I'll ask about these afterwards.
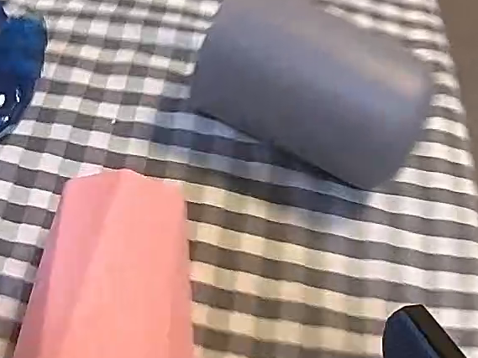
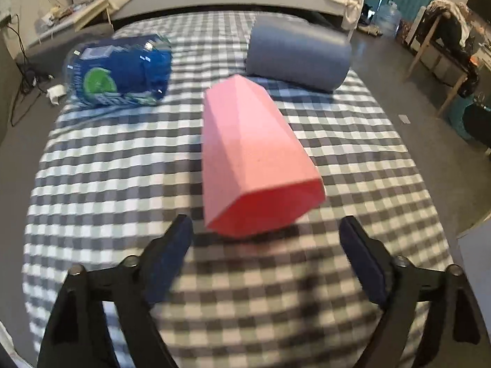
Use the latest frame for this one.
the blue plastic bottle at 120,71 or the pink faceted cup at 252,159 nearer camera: the pink faceted cup
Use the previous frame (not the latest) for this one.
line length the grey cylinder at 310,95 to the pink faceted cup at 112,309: 12 cm
